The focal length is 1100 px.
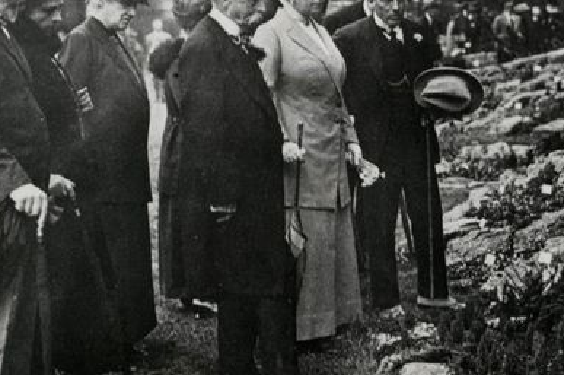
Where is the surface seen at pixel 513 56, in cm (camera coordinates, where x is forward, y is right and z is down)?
(1993, 423, -240)

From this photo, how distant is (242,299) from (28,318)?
114cm

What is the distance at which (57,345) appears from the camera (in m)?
5.72

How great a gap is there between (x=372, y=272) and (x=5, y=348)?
2.94 m

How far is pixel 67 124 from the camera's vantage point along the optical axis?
212 inches

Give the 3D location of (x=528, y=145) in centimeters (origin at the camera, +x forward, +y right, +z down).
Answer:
(1292, 292, -50)

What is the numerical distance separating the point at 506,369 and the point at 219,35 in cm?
216

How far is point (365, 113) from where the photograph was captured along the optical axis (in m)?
7.17

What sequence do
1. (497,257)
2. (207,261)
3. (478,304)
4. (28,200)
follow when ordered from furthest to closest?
1. (497,257)
2. (478,304)
3. (207,261)
4. (28,200)

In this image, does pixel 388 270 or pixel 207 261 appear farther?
pixel 388 270

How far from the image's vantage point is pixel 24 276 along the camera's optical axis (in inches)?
186

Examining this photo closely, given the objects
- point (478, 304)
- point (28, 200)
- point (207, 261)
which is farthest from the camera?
point (478, 304)

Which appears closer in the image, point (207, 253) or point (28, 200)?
point (28, 200)

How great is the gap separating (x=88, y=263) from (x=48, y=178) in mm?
979

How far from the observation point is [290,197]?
18.9 feet

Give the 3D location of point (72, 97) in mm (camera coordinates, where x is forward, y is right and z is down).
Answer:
(5380, -1010, -436)

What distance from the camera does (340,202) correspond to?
5999 mm

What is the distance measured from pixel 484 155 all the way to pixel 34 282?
8.31 metres

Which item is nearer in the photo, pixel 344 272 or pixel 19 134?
pixel 19 134

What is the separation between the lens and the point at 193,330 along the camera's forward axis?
22.6ft

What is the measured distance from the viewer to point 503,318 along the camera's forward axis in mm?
5962

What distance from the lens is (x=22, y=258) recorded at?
466 cm

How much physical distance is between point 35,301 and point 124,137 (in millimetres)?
1395
